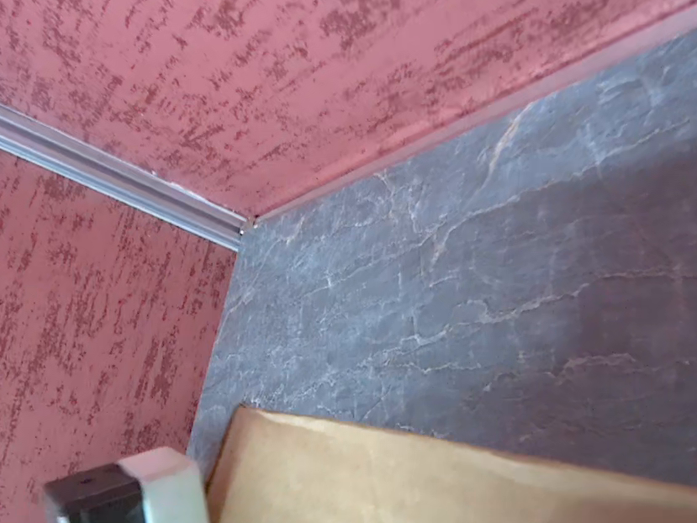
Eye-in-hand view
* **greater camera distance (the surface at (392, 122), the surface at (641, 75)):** the surface at (392, 122)
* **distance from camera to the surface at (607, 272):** 0.29 meters
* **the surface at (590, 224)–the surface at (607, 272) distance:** 0.03 meters
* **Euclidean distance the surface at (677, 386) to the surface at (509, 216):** 0.15 meters
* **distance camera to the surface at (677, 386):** 0.24 meters
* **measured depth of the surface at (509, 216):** 0.36 meters
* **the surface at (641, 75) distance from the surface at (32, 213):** 0.63 meters
